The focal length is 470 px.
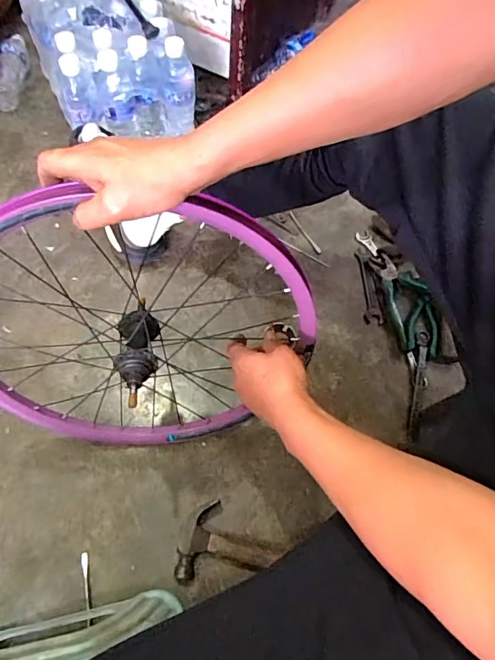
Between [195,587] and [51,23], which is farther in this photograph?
[51,23]

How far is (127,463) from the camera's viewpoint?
2.214 feet

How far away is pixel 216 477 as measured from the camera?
26.43 inches

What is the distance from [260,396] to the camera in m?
0.47

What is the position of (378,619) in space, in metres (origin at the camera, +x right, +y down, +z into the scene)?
(0.085, 0.191, 0.312)

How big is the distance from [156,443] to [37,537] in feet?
0.66

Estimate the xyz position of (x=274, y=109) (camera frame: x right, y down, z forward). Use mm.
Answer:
(18, -157, 332)

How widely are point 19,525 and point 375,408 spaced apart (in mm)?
548

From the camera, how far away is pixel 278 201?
67.5 centimetres

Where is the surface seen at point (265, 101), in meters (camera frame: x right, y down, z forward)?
(0.012, -0.164, 0.334)

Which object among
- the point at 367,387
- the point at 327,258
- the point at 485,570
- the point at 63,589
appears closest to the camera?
the point at 485,570

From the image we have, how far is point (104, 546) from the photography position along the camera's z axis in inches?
24.78

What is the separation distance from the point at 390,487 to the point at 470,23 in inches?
11.77

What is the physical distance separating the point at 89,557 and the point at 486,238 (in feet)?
2.02

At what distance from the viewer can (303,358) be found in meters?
0.56

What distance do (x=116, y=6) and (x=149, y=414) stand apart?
2.501 feet

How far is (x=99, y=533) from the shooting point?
0.64 meters

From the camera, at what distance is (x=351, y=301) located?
0.83 metres

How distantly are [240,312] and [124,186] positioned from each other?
0.47m

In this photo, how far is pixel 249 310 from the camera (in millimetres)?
816

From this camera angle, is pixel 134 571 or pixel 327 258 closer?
pixel 134 571

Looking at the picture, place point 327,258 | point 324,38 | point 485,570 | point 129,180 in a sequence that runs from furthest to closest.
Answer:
1. point 327,258
2. point 129,180
3. point 324,38
4. point 485,570

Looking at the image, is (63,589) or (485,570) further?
(63,589)
